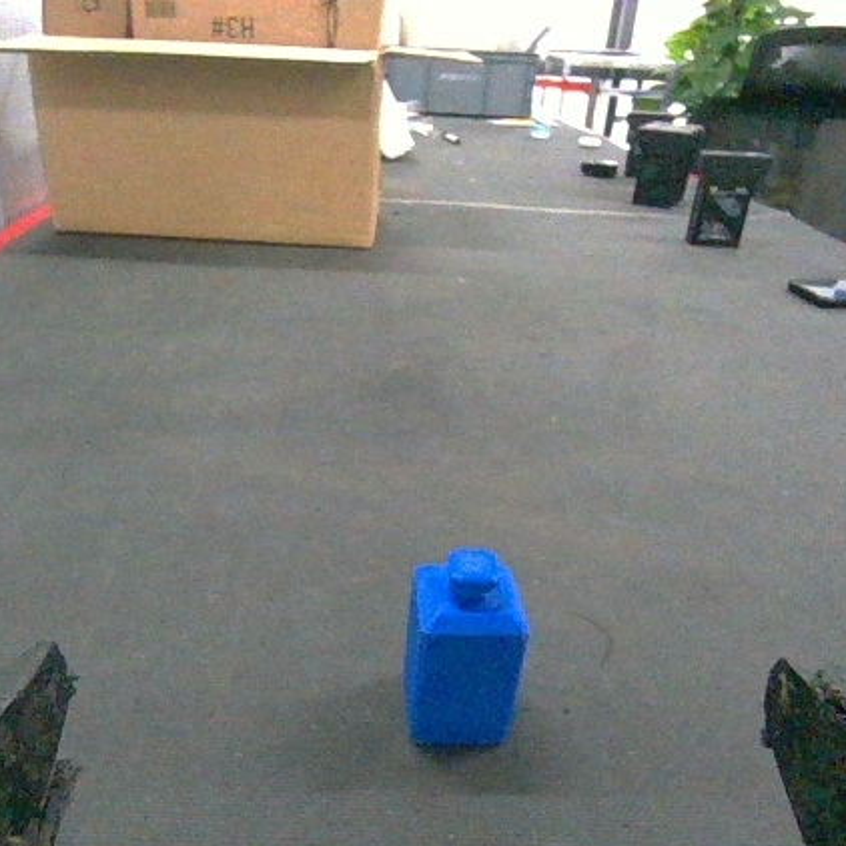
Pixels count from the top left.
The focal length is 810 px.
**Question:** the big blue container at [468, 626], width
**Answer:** 0.049 metres

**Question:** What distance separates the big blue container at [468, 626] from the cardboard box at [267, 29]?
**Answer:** 0.959 metres

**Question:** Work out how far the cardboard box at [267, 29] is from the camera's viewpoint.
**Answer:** 1.018 metres

